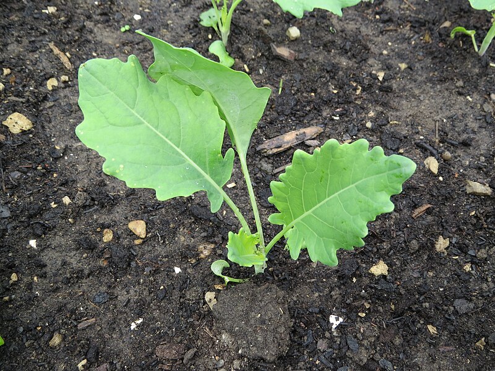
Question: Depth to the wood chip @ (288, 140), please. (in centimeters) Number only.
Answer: 34.7

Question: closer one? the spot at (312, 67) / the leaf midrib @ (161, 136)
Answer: leaf midrib @ (161, 136)

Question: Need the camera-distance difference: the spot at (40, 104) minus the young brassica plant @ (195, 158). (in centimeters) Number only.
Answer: 6.2

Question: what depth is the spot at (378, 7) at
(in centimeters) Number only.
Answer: 41.3

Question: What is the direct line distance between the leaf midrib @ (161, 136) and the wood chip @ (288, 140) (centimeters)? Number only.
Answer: 10.2

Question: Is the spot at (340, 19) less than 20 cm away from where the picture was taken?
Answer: no

